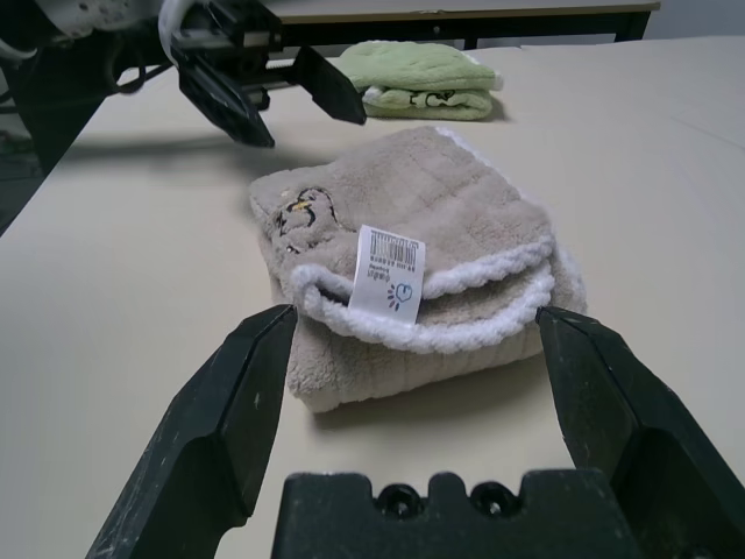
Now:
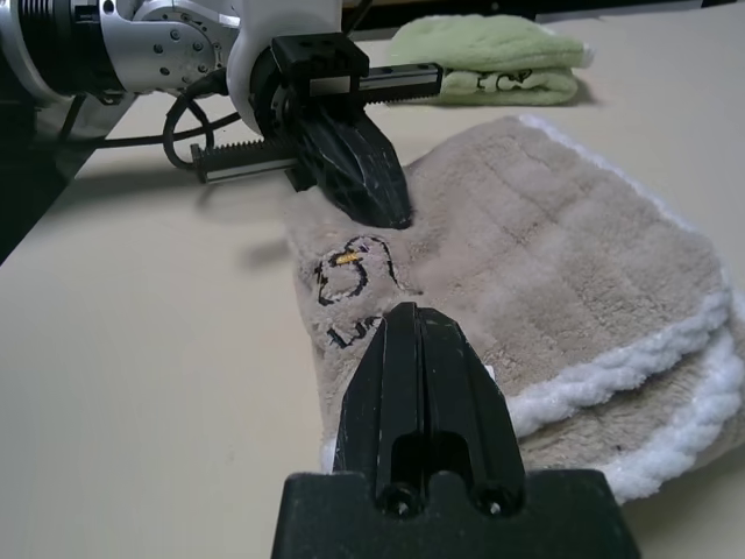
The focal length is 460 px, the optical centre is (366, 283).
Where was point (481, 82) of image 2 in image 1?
[413, 99]
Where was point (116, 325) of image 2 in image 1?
[113, 275]
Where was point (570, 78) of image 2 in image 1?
[486, 99]
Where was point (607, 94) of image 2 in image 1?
[517, 114]
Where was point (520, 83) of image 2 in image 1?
[446, 101]
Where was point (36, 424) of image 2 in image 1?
[57, 340]
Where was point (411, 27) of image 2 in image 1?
[355, 49]
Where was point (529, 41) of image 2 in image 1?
[451, 67]
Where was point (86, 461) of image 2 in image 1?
[102, 362]
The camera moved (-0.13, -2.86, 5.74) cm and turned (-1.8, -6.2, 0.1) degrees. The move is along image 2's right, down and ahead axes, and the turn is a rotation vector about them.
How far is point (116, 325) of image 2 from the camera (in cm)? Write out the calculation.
Match in image 1: (113, 275)
Lens distortion: small
Without the rotation = (113, 275) rotated by (1.8, 6.2, -0.1) degrees = (174, 262)
Disparity in y = 262 − 325 = -63 px
Pixels from centre = 262 − 283 = -21 px
Depth = (focal length × move down − pixels from centre × move ahead) / disparity = (460 × (-2.86) − (-21) × 5.74) / (-63) = (-1315.6 − (-120.54)) / (-63) = -1195.06 / (-63) = 19.0 cm
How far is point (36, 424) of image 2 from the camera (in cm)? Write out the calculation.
Match in image 1: (57, 340)
Lens distortion: small
Without the rotation = (57, 340) rotated by (1.8, 6.2, -0.1) degrees = (126, 323)
Disparity in y = 323 − 424 = -101 px
Pixels from centre = 323 − 283 = 40 px
Depth = (focal length × move down − pixels from centre × move ahead) / disparity = (460 × (-2.86) − 40 × 5.74) / (-101) = (-1315.6 − 229.6) / (-101) = -1545.2 / (-101) = 15.3 cm
